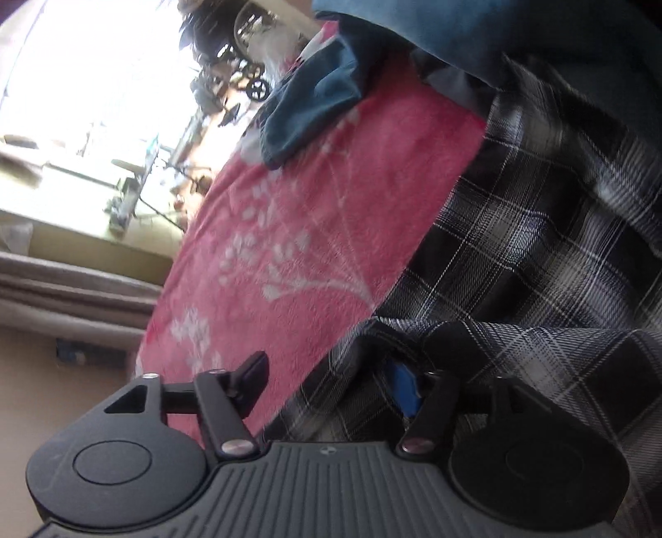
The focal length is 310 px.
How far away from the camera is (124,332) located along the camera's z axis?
3.316 ft

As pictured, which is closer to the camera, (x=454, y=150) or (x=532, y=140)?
(x=532, y=140)

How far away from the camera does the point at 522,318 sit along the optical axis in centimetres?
13.2

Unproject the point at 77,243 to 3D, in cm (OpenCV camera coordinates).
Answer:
(-131.8, -21.6, 115.5)

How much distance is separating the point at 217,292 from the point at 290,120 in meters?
0.211

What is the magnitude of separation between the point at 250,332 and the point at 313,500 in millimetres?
260

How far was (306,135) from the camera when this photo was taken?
0.899 feet

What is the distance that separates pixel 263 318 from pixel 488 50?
271mm

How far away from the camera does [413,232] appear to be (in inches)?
7.70

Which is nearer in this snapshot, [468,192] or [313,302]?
[468,192]

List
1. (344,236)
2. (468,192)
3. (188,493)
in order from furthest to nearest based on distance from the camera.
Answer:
(344,236) → (468,192) → (188,493)

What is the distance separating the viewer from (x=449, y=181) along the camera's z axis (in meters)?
0.184

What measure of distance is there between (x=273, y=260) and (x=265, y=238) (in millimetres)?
30

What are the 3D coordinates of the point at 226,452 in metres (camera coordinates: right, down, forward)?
(-0.023, 0.035, 0.055)

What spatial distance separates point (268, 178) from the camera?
31.7cm

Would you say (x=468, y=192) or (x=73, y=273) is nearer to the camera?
(x=468, y=192)

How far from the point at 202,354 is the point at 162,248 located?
153.9cm

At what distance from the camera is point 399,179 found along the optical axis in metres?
0.209

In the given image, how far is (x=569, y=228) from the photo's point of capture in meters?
0.118

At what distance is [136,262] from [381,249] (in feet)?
5.412

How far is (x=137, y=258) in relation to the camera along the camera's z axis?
1.427 meters

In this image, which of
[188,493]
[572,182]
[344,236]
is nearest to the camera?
[188,493]

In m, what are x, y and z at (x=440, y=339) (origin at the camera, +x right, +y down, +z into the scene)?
(0.045, 0.023, 0.123)
